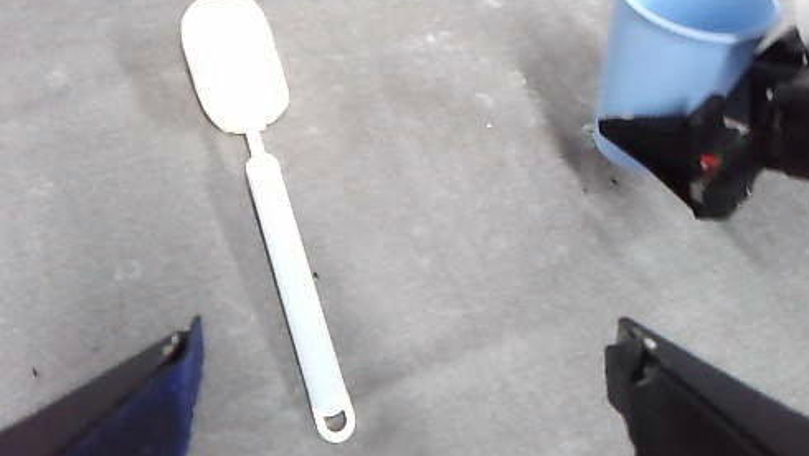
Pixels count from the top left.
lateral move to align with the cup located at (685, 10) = 15.5 cm right
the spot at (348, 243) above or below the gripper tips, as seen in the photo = above
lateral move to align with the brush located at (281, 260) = 6.9 cm left
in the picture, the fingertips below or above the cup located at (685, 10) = below
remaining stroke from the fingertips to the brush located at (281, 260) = 25.0 cm
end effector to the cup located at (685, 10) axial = 31.6 cm
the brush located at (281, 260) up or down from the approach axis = down
